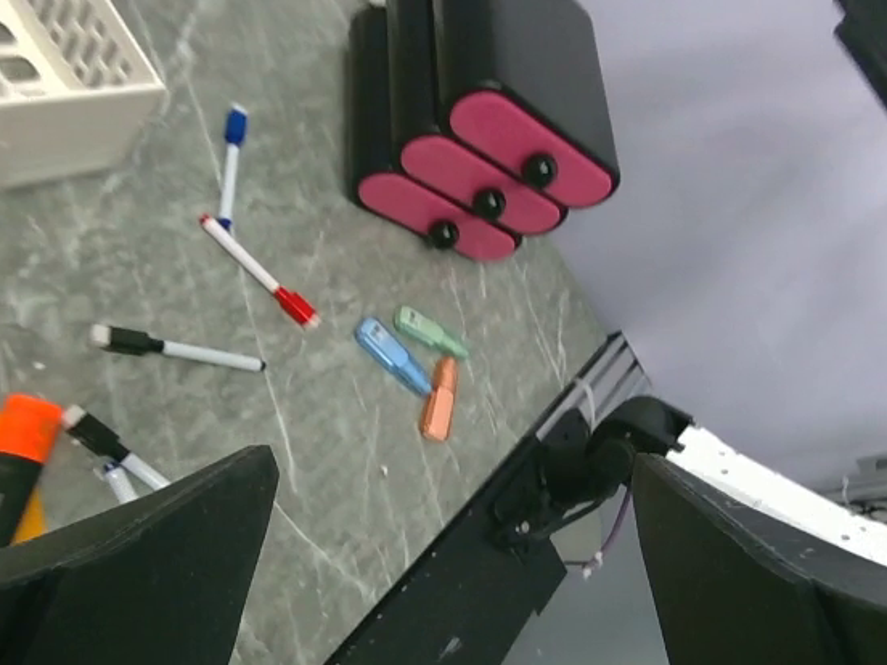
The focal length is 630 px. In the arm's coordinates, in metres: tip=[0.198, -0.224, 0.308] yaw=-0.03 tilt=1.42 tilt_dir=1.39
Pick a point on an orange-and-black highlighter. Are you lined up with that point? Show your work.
Orange-and-black highlighter: pixel (20, 442)
Where the gripper would land if lowered straight down: (82, 596)
Gap right in the picture: about -0.054 m
Gap up in the picture: about 0.067 m
Picture right, in the arm's axes = (cos(yaw), sin(yaw)) = (cos(-0.03), sin(-0.03)) = (1.000, -0.030)
Picture up, in the arm's axes = (-sin(yaw), cos(yaw)) = (0.030, 1.000)
Move = gap right * picture right + gap up * picture up = -0.054 * (1.000, -0.030) + 0.067 * (0.030, 1.000) = (-0.052, 0.069) m
Goal = tip + move = (0.198, -0.224) + (-0.052, 0.069) = (0.146, -0.155) m
Distance to move = sqrt((-0.052)^2 + 0.069^2) = 0.086 m
Lined up (within 0.02 m)? 0.086 >= 0.02, so no
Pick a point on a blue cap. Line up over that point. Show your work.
Blue cap: pixel (238, 116)
Where the gripper would land if lowered straight down: (82, 596)
Gap right in the picture: about 0.004 m
Gap up in the picture: about 0.359 m
Picture right, in the arm's axes = (cos(yaw), sin(yaw)) = (cos(-0.03), sin(-0.03)) = (1.000, -0.030)
Picture up, in the arm's axes = (-sin(yaw), cos(yaw)) = (0.030, 1.000)
Move = gap right * picture right + gap up * picture up = 0.004 * (1.000, -0.030) + 0.359 * (0.030, 1.000) = (0.015, 0.359) m
Goal = tip + move = (0.198, -0.224) + (0.015, 0.359) = (0.213, 0.135) m
Distance to move = sqrt(0.015^2 + 0.359^2) = 0.359 m
Lined up before the move (within 0.02 m)? 0.359 >= 0.02, so no
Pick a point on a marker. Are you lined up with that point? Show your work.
Marker: pixel (298, 309)
Where the gripper would land if lowered straight down: (82, 596)
Gap right in the picture: about 0.084 m
Gap up in the picture: about 0.220 m
Picture right, in the arm's axes = (cos(yaw), sin(yaw)) = (cos(-0.03), sin(-0.03)) = (1.000, -0.030)
Picture up, in the arm's axes = (-sin(yaw), cos(yaw)) = (0.030, 1.000)
Move = gap right * picture right + gap up * picture up = 0.084 * (1.000, -0.030) + 0.220 * (0.030, 1.000) = (0.091, 0.217) m
Goal = tip + move = (0.198, -0.224) + (0.091, 0.217) = (0.289, -0.007) m
Distance to move = sqrt(0.091^2 + 0.217^2) = 0.235 m
Lined up (within 0.02 m)? 0.235 >= 0.02, so no
